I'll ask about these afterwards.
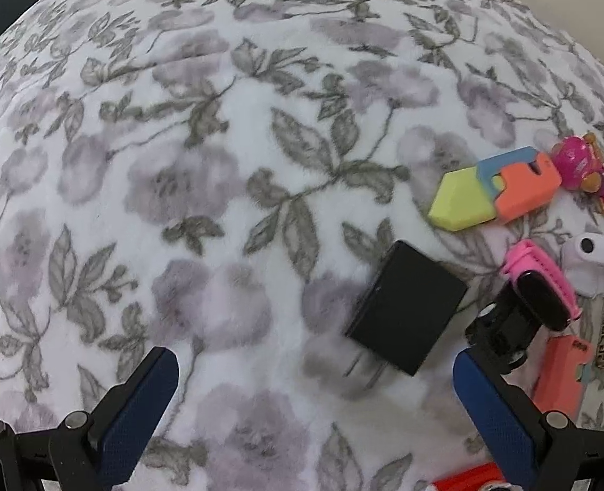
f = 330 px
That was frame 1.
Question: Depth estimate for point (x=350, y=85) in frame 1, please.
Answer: Approx. 21.1 centimeters.

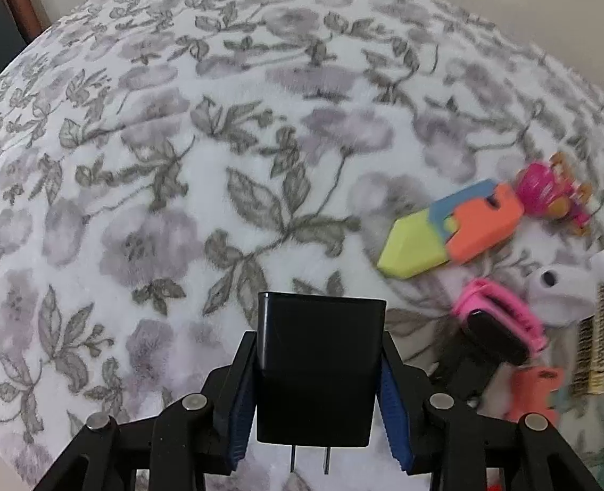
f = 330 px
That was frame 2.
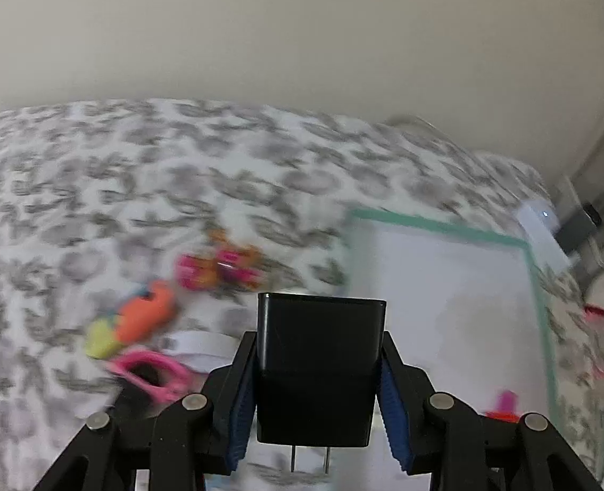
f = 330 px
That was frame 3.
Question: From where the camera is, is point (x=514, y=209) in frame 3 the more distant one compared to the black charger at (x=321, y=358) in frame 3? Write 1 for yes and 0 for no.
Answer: 1

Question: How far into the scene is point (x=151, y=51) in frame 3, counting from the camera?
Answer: Approx. 44.7 centimeters.

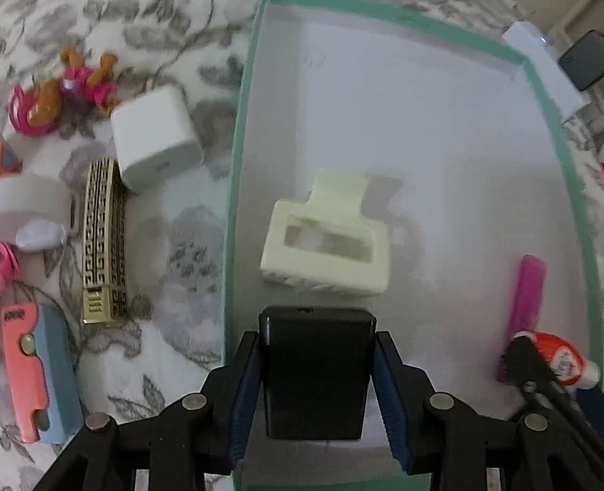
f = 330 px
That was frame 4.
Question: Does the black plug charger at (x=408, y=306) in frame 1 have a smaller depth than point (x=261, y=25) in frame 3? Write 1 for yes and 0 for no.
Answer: 1

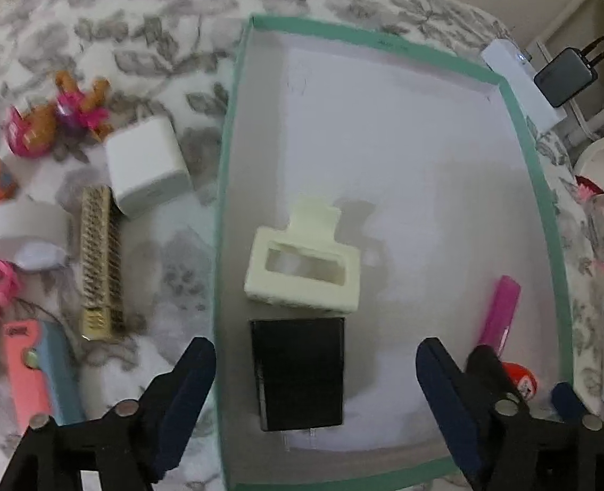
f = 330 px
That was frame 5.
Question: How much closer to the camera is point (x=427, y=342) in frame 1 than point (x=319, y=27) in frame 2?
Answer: 16.0 centimeters.

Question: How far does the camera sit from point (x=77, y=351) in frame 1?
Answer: Approx. 15.4 centimeters.

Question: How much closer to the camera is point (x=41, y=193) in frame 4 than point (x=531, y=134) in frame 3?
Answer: 34.4 centimeters.

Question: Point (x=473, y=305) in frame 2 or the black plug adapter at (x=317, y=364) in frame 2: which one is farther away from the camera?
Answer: Point (x=473, y=305) in frame 2.

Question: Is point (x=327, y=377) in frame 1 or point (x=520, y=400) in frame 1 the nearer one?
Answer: Point (x=520, y=400) in frame 1.

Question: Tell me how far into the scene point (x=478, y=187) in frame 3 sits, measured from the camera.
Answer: Approx. 43.1 centimeters.

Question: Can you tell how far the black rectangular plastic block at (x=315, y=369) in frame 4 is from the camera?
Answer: Approx. 11.2 centimeters.

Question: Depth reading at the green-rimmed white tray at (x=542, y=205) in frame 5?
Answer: Approx. 20.6 centimeters.

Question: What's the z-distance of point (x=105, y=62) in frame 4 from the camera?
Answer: Approx. 15.5 centimeters.

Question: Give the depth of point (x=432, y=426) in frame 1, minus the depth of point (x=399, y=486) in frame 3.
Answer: -7.1 centimeters.

